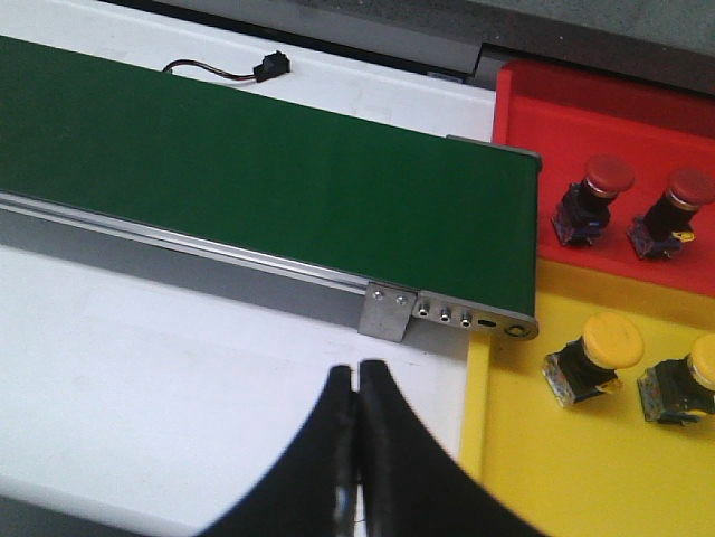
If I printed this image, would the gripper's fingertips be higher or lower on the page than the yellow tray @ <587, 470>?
Higher.
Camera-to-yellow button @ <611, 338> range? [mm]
346 millimeters.
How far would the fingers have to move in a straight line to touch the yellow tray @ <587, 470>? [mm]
316 millimeters.
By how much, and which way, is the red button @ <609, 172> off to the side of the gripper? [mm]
Right: 191 millimeters.
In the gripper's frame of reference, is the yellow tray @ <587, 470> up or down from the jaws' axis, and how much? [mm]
Down: 193 millimeters.
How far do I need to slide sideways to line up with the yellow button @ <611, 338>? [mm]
Right: 156 millimeters.
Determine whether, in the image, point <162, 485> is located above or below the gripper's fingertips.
Below.
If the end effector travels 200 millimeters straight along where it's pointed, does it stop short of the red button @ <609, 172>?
Yes.
